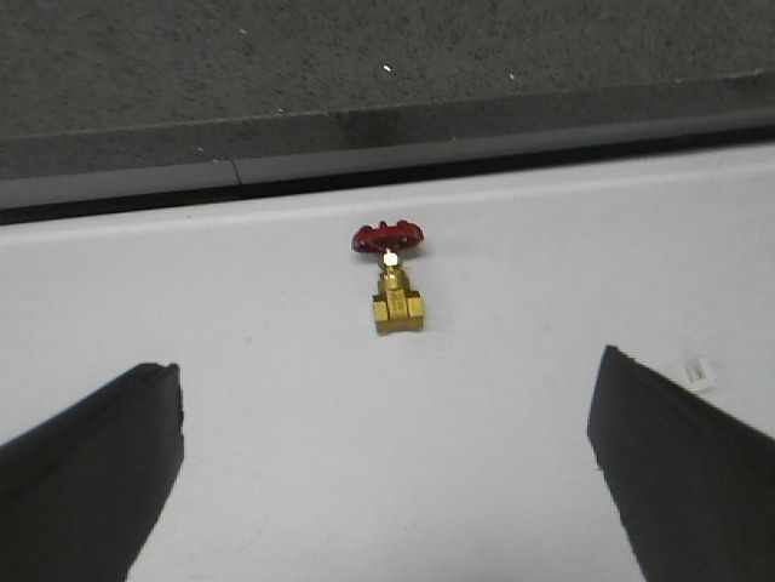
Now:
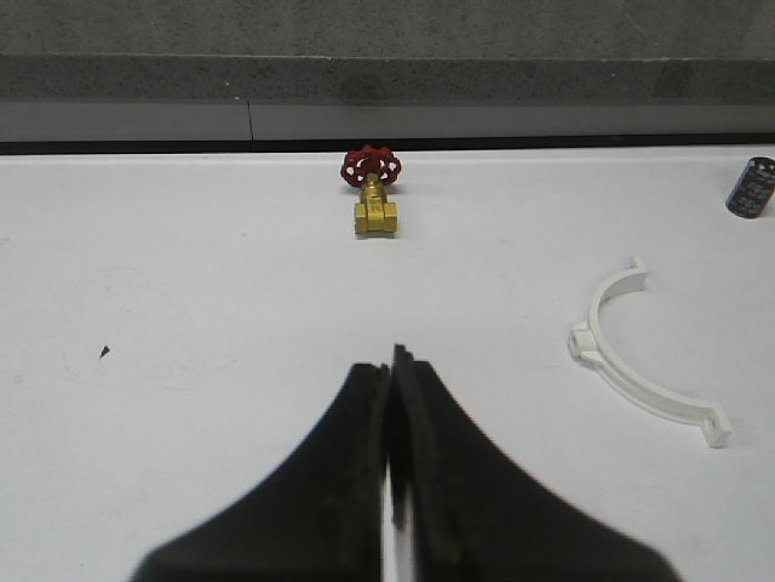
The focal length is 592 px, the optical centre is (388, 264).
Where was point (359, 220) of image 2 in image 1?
[379, 320]
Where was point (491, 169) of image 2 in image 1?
[528, 207]
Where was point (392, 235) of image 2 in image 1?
[419, 330]
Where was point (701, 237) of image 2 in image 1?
out of view
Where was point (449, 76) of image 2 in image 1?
[479, 116]
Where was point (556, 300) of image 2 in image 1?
hidden
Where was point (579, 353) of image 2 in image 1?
hidden
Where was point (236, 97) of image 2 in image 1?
[214, 160]
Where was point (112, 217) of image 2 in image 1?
[91, 325]
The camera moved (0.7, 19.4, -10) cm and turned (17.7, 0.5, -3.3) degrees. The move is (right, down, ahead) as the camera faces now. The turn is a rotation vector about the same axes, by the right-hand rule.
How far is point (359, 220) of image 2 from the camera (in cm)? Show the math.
Same point in image 1: (379, 320)
Lens distortion: small
Without the rotation = (379, 320) rotated by (-17.7, -0.5, 3.3) degrees = (364, 516)
Disparity in y = 516 - 220 = 296 px
Pixels from centre = 516 - 264 = 252 px
Depth = (focal length × move down - pixels from centre × move ahead) / disparity = (592 × 19.4 - 252 × (-10)) / 296 = (11484.8 - (-2520)) / 296 = 14004.8 / 296 = 47.3 cm
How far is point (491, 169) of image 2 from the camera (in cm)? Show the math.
Same point in image 1: (528, 207)
Lens distortion: small
Without the rotation = (528, 207) rotated by (-17.7, -0.5, 3.3) degrees = (523, 400)
Disparity in y = 400 - 169 = 231 px
Pixels from centre = 400 - 264 = 136 px
Depth = (focal length × move down - pixels from centre × move ahead) / disparity = (592 × 19.4 - 136 × (-10)) / 231 = (11484.8 - (-1360)) / 231 = 12844.8 / 231 = 55.6 cm
